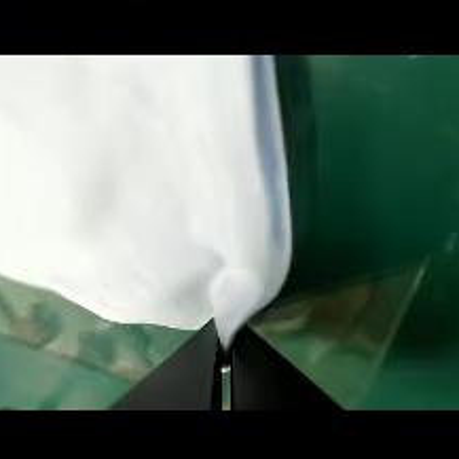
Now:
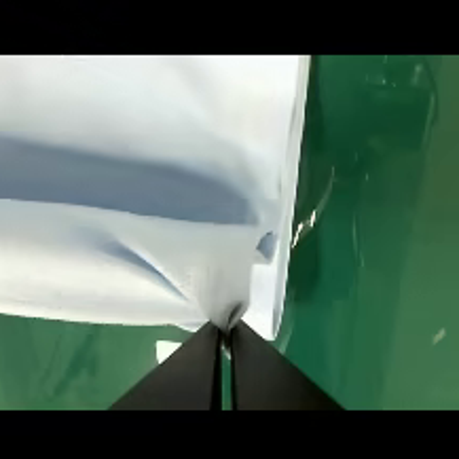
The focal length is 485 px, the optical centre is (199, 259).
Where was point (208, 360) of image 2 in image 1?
on the gripper
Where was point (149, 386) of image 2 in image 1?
on the gripper
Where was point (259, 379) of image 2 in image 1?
on the gripper
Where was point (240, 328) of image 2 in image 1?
on the gripper
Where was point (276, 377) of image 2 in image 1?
on the gripper
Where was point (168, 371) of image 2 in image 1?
on the gripper
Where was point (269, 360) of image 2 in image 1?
on the gripper
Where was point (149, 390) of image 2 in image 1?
on the gripper
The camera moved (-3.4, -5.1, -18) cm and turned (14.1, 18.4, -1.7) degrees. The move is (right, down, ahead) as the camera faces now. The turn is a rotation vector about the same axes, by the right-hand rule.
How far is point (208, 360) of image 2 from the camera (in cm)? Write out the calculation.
In image 1: it moves with the camera, so can't triangulate
Depth by eye ≈ 13.0 cm
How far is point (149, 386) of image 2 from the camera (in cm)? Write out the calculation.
In image 1: it moves with the camera, so can't triangulate
Depth by eye ≈ 11.5 cm
